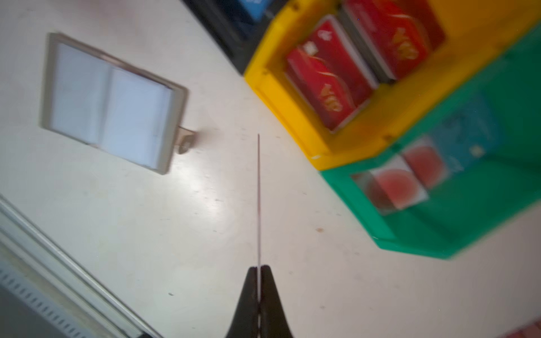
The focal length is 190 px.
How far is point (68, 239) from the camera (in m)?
0.283
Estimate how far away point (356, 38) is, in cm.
18.7
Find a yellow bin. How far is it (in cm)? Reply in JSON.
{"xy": [483, 26], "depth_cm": 15.0}
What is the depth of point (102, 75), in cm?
21.4
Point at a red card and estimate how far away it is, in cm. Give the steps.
Pixel: (327, 71)
Endpoints: (306, 40), (359, 111)
Apparent size = √((359 - 306)² + (111 - 40)²) = 89 px
True size ≈ 8.9 cm
Depth = focal length · true size / apparent size = 190 · 8.9 / 89 = 19.0 cm
